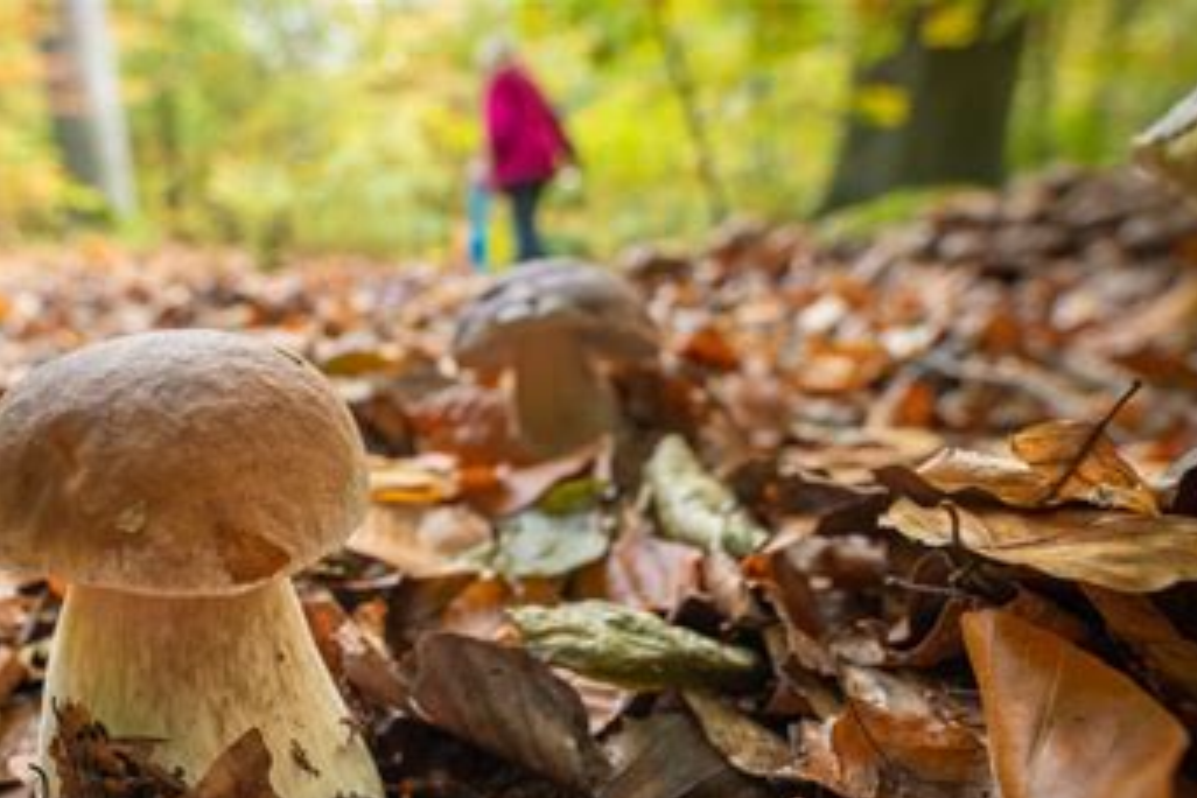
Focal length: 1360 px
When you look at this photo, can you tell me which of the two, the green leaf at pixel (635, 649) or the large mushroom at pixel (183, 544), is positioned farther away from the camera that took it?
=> the green leaf
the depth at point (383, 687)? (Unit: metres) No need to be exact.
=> 0.40 metres
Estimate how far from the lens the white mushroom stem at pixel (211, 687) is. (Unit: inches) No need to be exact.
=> 14 inches
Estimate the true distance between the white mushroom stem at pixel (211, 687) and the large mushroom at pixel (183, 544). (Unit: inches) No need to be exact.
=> 2 inches
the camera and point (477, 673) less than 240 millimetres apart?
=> nope
